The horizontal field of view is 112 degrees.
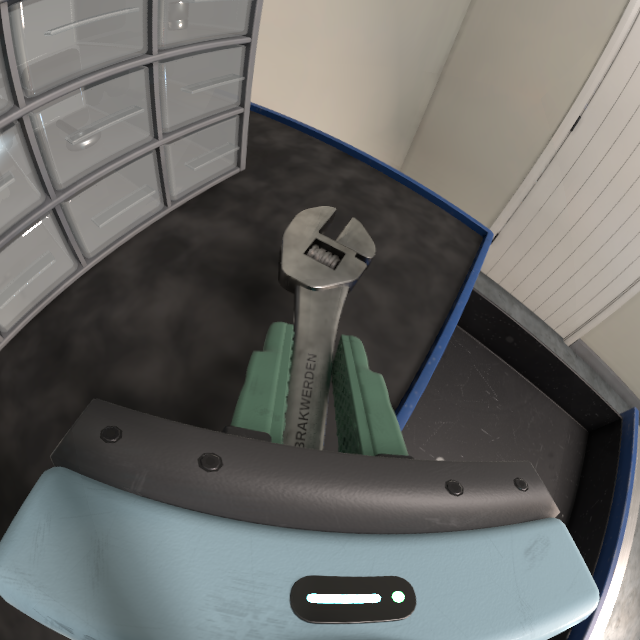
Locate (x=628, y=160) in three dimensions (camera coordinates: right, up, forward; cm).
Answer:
(137.8, 71.3, 86.2)

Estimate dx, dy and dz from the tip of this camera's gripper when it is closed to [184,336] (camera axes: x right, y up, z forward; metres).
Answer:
(-0.092, 0.001, 0.065)

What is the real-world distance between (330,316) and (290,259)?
0.038 m

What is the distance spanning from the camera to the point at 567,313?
1.564 m

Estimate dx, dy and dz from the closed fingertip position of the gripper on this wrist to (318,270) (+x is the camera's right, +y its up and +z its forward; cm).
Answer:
(0.3, 3.9, 1.9)

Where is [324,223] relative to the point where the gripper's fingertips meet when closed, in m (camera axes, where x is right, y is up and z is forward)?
(0.006, 0.071, 0.040)

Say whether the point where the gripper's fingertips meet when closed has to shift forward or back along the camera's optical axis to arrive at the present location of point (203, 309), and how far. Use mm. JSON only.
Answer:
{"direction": "forward", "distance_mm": 79}

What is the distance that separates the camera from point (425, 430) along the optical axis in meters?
0.344

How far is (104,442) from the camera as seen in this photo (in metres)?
0.049

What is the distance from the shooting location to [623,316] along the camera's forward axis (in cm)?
130.1

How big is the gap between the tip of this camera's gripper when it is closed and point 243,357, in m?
0.084

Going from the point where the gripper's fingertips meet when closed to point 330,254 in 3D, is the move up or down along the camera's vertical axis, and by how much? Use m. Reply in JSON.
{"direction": "up", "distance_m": 0.050}

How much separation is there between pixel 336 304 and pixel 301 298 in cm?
1.8

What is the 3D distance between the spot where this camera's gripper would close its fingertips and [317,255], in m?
0.055

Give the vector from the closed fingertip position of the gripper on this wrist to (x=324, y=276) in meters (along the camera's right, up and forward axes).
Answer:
(0.006, 0.036, 0.018)

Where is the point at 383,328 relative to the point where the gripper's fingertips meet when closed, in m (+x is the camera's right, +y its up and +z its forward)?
(0.053, 0.006, 0.102)

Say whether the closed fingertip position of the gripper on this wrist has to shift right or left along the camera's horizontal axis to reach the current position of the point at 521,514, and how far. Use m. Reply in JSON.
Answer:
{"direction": "right", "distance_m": 0.048}

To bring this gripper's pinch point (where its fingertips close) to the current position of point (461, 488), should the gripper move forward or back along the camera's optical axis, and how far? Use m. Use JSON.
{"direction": "back", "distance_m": 0.093}

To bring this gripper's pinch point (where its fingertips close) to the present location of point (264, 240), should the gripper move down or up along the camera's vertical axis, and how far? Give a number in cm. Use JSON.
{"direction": "up", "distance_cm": 8.3}

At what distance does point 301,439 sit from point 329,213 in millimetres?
135
